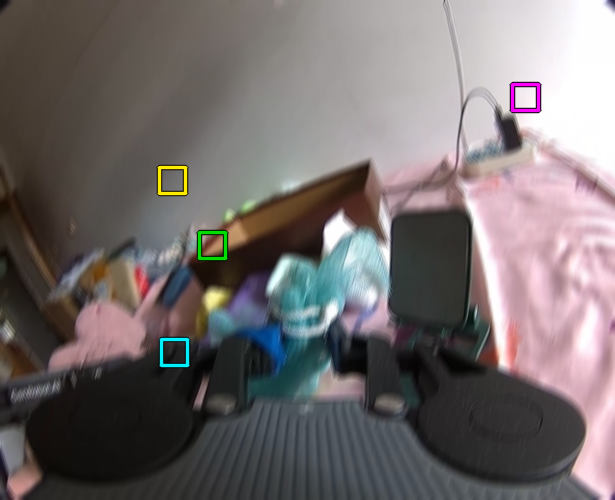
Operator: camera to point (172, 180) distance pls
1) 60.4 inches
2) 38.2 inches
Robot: 2)
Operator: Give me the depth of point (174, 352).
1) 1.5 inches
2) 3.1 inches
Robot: 2)
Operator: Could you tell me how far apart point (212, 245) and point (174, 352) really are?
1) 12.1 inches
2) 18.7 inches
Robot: 2)
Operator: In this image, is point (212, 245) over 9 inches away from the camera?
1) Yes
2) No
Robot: 1)
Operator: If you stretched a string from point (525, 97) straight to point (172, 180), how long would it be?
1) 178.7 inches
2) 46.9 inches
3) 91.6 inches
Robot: 2)
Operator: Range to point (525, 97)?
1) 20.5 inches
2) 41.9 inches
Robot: 1)
